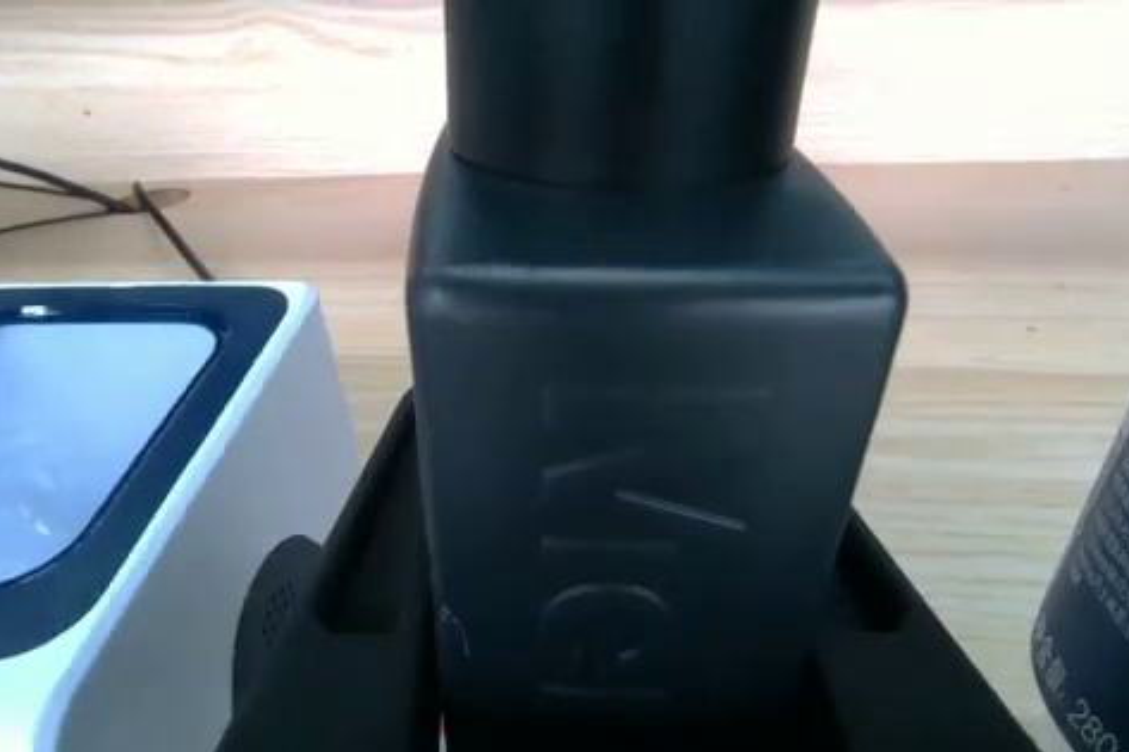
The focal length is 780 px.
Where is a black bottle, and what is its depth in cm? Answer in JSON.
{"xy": [659, 294], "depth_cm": 5.4}
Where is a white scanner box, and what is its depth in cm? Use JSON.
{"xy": [13, 612], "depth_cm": 9.4}
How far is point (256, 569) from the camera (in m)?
0.13
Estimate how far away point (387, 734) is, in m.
0.07
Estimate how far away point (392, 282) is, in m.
0.32
